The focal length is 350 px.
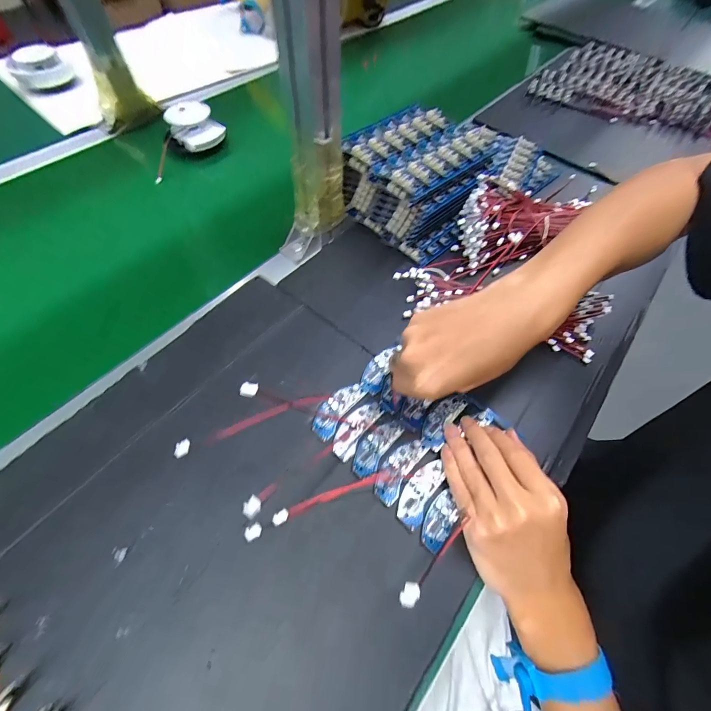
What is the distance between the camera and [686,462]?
295 mm

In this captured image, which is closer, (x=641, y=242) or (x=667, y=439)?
(x=641, y=242)

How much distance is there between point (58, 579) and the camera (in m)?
0.26

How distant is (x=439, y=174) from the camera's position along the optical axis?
0.40 m

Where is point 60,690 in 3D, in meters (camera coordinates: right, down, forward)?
(-0.196, 0.222, 0.229)

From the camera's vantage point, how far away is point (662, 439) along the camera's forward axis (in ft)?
1.07

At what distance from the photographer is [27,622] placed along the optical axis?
249 millimetres

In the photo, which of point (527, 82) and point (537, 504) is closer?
point (537, 504)

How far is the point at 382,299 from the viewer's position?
0.42 m

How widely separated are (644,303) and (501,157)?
1.008ft

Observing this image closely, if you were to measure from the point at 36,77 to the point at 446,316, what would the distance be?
88.0 centimetres

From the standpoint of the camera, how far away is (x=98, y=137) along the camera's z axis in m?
0.57

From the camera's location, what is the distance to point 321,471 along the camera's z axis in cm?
30.6

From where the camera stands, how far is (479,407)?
0.35 metres

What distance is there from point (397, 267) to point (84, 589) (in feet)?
1.39

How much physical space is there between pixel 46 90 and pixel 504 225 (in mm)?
884

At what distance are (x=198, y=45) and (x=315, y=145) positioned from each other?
90.1cm

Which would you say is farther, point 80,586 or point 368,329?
point 368,329

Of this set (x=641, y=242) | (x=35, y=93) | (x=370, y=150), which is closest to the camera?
(x=641, y=242)

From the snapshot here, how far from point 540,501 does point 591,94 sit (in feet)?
2.79

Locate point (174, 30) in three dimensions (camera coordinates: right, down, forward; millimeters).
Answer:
(-467, -837, 889)

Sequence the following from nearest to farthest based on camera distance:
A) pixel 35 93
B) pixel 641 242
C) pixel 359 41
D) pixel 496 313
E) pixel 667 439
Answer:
pixel 496 313, pixel 641 242, pixel 667 439, pixel 35 93, pixel 359 41

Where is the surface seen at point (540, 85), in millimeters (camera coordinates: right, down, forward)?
(365, -533, 682)
